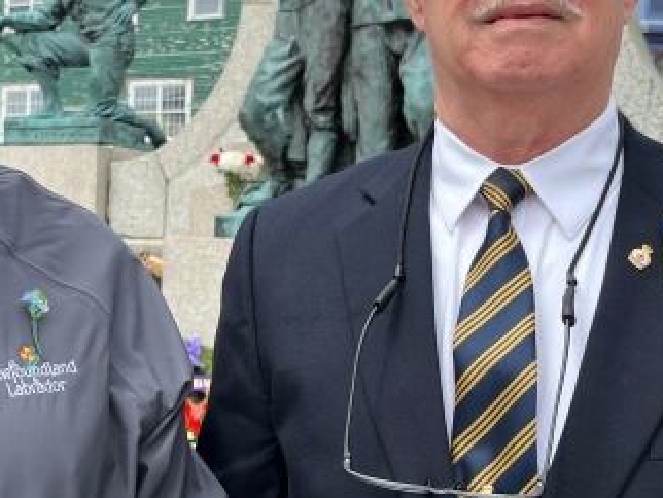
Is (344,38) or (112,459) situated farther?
(344,38)

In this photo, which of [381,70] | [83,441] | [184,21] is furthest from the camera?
[184,21]

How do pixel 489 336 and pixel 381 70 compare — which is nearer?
pixel 489 336

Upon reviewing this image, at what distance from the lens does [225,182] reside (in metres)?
9.29

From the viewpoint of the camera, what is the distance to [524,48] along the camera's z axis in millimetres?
1597

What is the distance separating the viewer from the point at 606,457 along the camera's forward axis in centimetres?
148

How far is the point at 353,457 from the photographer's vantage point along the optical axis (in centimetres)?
155

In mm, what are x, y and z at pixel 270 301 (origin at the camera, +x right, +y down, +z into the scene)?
(-85, 72, 1717)

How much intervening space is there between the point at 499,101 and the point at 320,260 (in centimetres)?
31

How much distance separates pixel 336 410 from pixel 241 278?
10.6 inches

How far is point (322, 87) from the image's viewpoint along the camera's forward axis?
8.08 m

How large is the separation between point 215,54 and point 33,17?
18.0m

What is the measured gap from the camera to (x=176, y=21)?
28.5m

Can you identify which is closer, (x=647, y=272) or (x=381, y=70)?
(x=647, y=272)

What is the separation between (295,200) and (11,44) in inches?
359

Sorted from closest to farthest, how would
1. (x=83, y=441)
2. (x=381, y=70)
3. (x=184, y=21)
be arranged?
(x=83, y=441) → (x=381, y=70) → (x=184, y=21)

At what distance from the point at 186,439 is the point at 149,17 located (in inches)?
1104

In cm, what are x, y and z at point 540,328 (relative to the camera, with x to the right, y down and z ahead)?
(25, 10, 159)

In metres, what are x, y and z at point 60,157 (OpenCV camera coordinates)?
(-2.20, -0.75, 9.93)

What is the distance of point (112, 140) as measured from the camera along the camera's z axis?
1011cm

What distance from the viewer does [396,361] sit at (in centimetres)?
157

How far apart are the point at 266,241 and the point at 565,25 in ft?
1.63

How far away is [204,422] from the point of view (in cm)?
178
